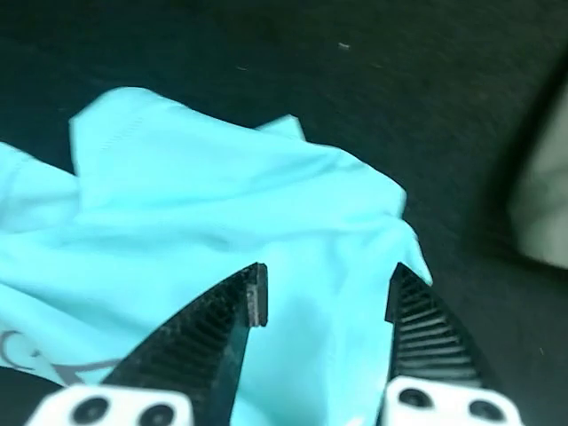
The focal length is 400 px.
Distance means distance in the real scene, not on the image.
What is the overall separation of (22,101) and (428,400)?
21.7 cm

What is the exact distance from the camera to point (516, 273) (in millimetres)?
215

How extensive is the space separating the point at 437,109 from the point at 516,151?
4.4cm

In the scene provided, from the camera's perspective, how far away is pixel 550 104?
0.627 feet

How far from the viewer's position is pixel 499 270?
21.4cm

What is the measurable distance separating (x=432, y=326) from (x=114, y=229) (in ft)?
0.47

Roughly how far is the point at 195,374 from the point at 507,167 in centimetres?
18.2

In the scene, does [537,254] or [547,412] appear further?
[547,412]

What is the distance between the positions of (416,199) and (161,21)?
150 millimetres

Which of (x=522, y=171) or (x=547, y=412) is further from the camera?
(x=547, y=412)

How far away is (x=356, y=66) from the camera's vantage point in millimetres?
190

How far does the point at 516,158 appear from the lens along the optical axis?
0.652 ft

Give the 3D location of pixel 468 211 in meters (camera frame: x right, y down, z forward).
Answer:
(0.096, 0.002, 0.206)

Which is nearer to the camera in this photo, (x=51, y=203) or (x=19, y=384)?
(x=51, y=203)

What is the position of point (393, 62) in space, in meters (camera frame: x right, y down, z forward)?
(0.053, -0.067, 0.189)

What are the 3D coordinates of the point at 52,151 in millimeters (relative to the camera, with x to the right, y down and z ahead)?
(-114, -28, 205)

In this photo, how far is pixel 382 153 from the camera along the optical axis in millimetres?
200

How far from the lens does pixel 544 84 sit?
0.19 metres

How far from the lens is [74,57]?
0.19 meters

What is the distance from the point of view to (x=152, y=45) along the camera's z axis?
0.19m

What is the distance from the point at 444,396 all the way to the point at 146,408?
0.178 feet
